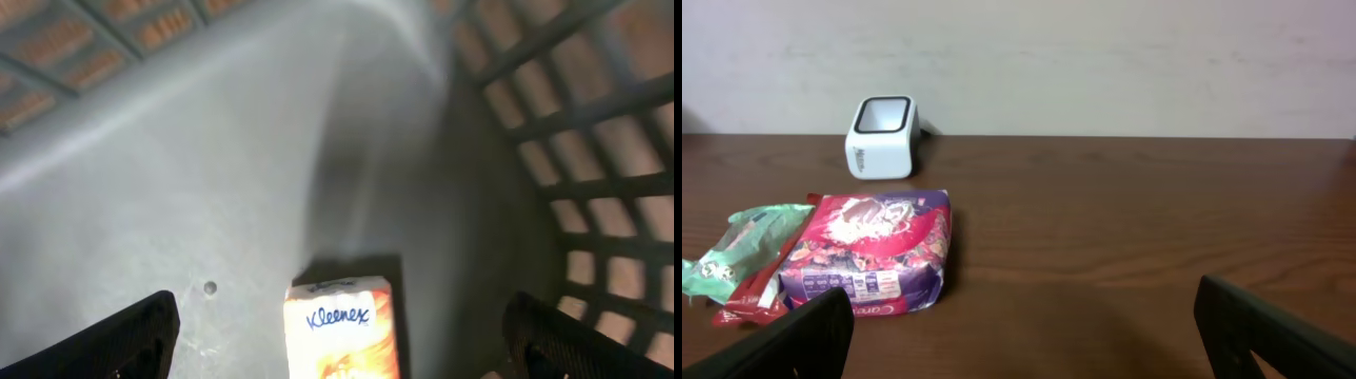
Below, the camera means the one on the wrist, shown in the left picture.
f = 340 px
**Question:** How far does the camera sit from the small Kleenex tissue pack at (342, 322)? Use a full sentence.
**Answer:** The estimated depth of the small Kleenex tissue pack at (342, 322) from the camera is 156 mm.

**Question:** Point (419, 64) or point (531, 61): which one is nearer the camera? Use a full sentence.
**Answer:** Weighing point (419, 64) against point (531, 61) for camera distance, the nearer is point (531, 61).

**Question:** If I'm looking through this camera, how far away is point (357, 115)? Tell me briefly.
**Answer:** The scene depth at point (357, 115) is 187 mm.

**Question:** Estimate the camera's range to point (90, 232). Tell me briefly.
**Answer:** The camera's distance to point (90, 232) comes out to 176 mm.

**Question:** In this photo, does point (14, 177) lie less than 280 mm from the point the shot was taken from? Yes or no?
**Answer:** Yes

